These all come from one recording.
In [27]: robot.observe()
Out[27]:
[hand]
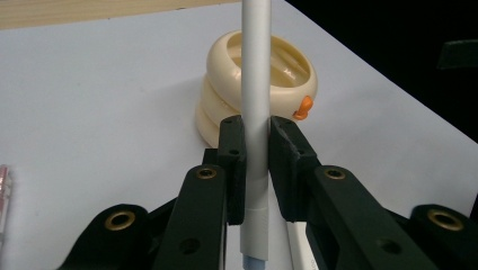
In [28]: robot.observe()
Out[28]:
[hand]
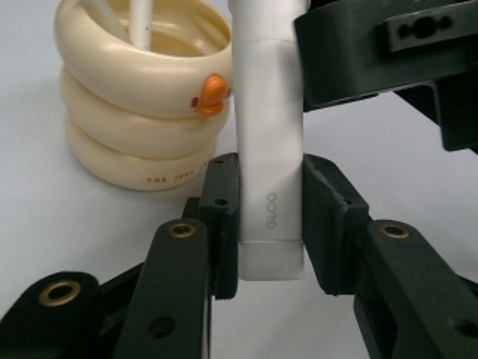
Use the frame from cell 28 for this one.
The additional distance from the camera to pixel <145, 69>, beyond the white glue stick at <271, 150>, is 5.8 centimetres.
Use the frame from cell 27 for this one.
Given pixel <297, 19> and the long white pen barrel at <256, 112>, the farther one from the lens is pixel <297, 19>.
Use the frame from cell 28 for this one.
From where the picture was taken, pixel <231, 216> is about 7.4 centimetres away.
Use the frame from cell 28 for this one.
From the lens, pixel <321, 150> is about 31.0 centimetres away.
